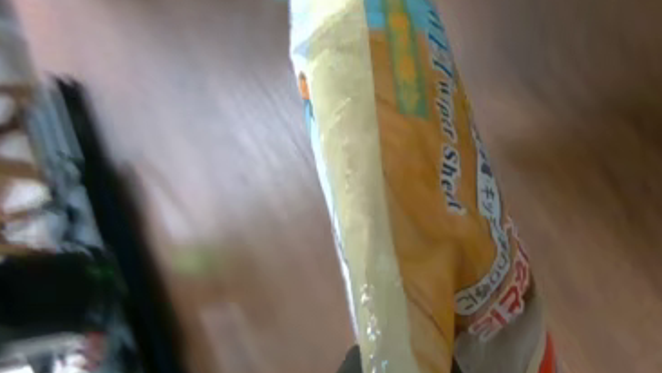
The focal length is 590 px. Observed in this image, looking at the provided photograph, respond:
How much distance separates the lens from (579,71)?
249 mm

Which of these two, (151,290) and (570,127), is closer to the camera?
(570,127)

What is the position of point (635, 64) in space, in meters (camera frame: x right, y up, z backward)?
(0.129, 0.051, -0.232)

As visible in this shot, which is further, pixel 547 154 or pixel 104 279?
pixel 104 279

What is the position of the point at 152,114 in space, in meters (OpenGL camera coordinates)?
(-0.138, 0.057, -0.479)

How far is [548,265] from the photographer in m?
0.256

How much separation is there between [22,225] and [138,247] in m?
0.107

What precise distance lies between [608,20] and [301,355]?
25.1 centimetres

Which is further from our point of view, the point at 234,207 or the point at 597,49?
the point at 234,207

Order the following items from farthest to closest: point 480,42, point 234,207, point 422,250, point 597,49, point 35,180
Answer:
1. point 35,180
2. point 234,207
3. point 480,42
4. point 597,49
5. point 422,250

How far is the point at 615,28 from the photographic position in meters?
0.239

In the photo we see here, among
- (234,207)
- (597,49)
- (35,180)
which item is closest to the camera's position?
(597,49)

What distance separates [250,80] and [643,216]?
263 millimetres

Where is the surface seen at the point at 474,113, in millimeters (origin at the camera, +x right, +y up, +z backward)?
(72, 36, -284)

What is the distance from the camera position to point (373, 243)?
0.291 ft

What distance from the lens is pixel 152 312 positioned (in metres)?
0.457

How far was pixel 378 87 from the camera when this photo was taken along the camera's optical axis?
0.097 metres

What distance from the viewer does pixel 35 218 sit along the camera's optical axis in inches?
20.49

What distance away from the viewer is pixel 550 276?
0.256 meters

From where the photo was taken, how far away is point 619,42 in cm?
23.7

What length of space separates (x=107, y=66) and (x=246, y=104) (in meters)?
0.193

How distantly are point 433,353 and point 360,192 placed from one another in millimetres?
27

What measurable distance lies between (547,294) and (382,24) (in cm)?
19.7
